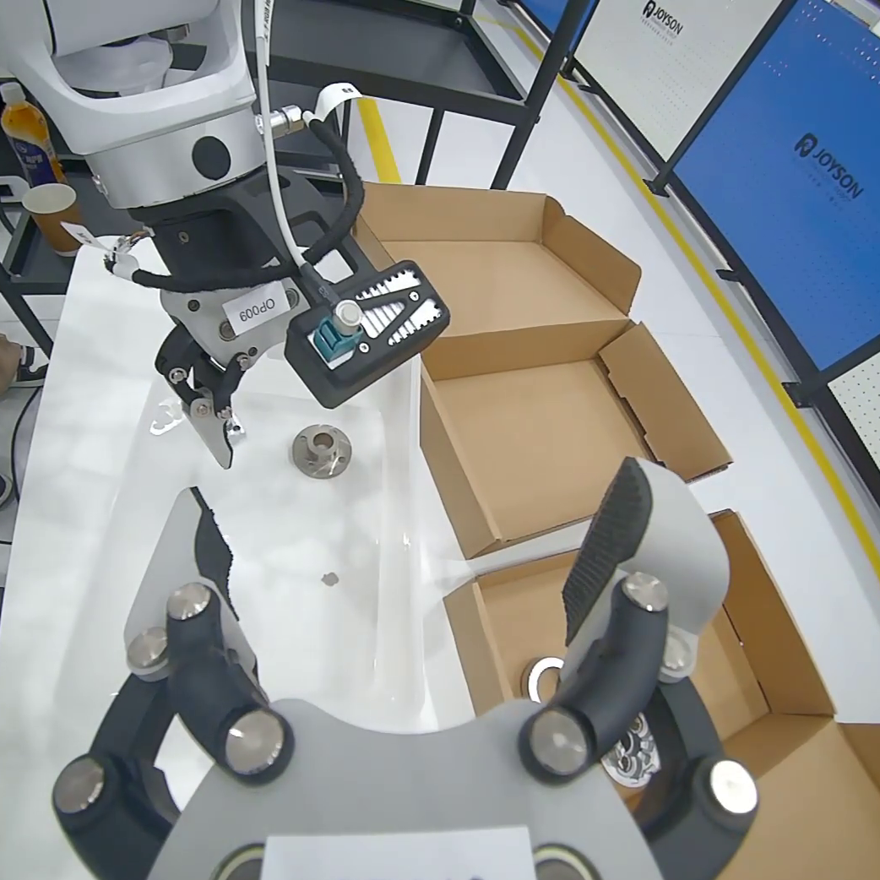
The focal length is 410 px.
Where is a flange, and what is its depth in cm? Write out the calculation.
Location: (323, 448)
Endpoints: (291, 452), (351, 452)
Size in pixels = 351 − 291 = 60 px
Actual size ≈ 5.4 cm
Distance = focal length × actual size ÷ size in pixels = 410 × 5.4 ÷ 60 = 36.9 cm
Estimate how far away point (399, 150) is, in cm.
157.3
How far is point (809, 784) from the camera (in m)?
0.292
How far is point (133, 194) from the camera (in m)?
0.159
